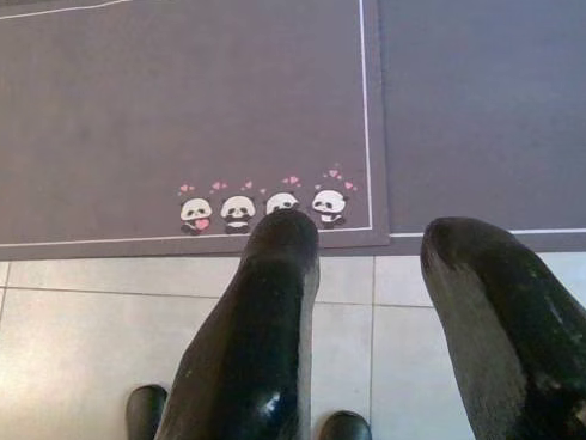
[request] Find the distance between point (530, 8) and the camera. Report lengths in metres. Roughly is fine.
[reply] Depth: 0.67 metres.
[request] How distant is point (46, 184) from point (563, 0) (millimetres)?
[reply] It's about 819 millimetres.
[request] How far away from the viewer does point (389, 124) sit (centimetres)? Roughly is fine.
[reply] Approximately 67 centimetres.
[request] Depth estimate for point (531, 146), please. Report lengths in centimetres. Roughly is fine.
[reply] 63 centimetres, roughly.
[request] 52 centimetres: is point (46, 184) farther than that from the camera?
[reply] Yes
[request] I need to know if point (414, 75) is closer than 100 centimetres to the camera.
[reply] Yes
